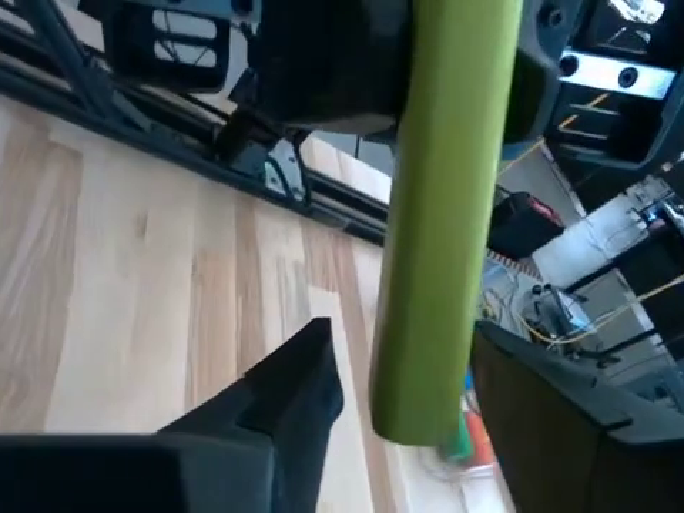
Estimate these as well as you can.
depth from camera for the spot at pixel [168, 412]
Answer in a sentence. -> Seen from the camera, the spot at pixel [168, 412] lies at a depth of 13.4 inches.
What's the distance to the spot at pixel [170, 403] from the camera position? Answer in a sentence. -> The picture puts the spot at pixel [170, 403] at a depth of 13.6 inches.
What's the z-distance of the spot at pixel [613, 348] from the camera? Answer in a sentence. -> The spot at pixel [613, 348] has a depth from the camera of 115.5 inches.
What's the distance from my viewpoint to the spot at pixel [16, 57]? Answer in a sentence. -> The range from the camera to the spot at pixel [16, 57] is 16.3 inches.
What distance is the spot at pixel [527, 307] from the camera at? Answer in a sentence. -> The spot at pixel [527, 307] has a depth from the camera of 120.1 inches.
